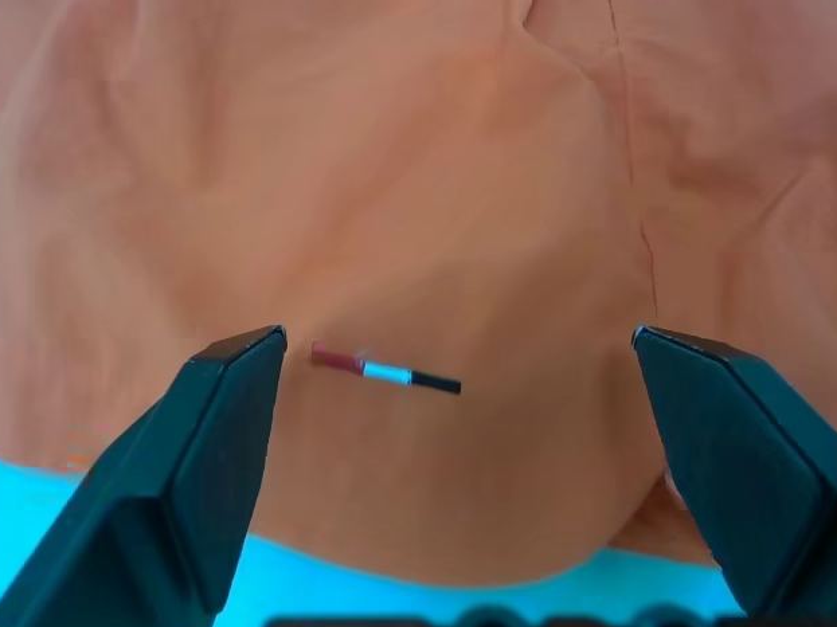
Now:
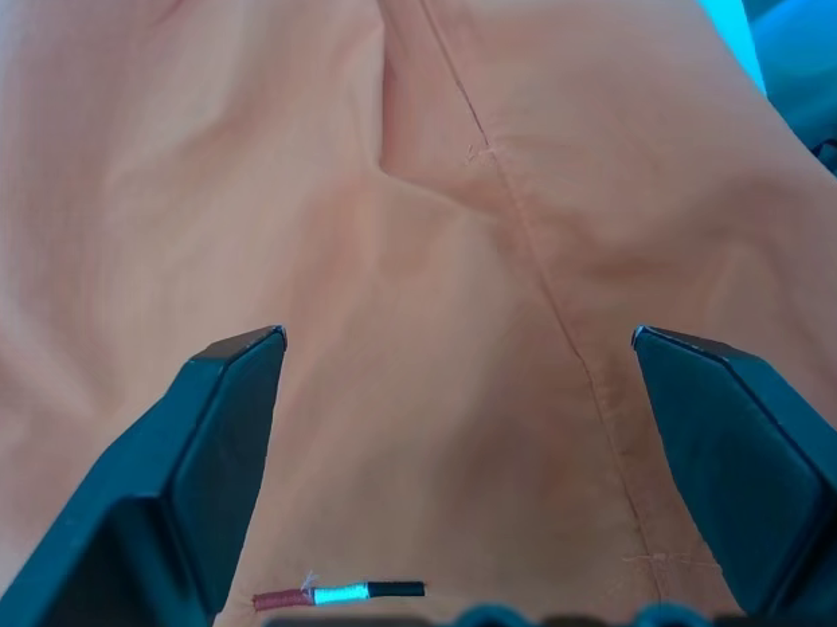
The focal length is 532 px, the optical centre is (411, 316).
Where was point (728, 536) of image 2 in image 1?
on the gripper
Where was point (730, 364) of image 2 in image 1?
on the gripper
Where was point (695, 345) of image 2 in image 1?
on the gripper
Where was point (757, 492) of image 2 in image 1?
on the gripper
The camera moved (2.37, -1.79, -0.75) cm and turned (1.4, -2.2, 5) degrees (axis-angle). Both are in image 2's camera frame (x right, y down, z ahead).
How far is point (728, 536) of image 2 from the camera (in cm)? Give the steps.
In image 1: it moves with the camera, so can't triangulate
Depth ≈ 7.6 cm
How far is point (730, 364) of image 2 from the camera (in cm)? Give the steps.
In image 1: it moves with the camera, so can't triangulate
Depth ≈ 7.7 cm
